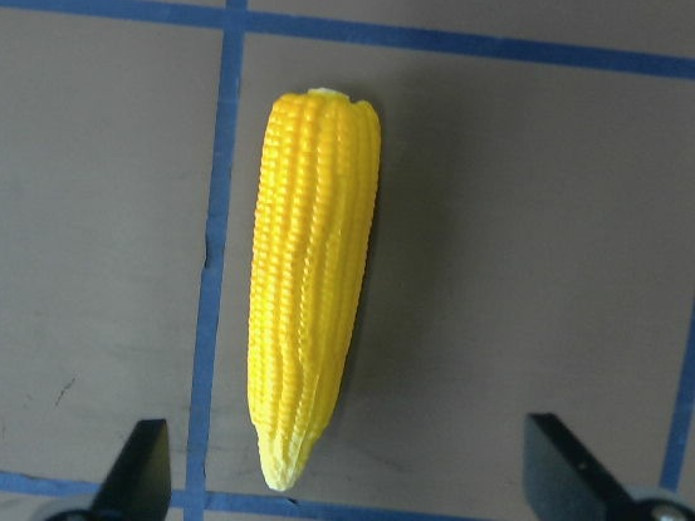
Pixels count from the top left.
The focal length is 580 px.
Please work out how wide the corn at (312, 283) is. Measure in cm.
about 4.9 cm
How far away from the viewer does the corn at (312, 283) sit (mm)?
about 245 mm
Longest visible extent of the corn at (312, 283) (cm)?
about 18.4 cm
